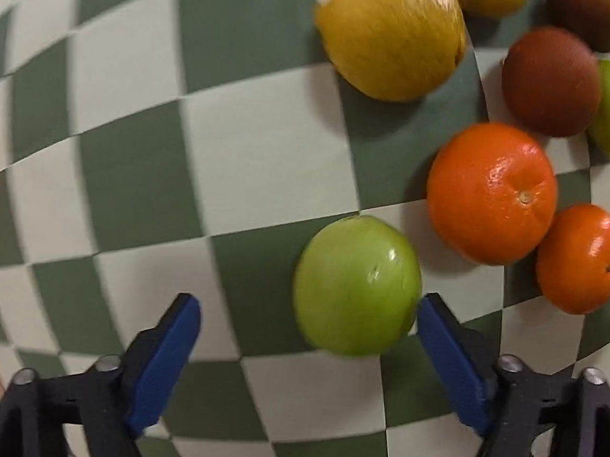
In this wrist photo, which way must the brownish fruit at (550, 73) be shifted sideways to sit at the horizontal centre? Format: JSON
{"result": "left"}
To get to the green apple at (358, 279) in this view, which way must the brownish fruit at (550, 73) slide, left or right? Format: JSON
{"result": "left"}
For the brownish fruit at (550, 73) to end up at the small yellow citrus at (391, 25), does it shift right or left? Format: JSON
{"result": "left"}
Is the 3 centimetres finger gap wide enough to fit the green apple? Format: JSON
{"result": false}
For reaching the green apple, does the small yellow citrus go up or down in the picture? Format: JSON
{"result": "down"}
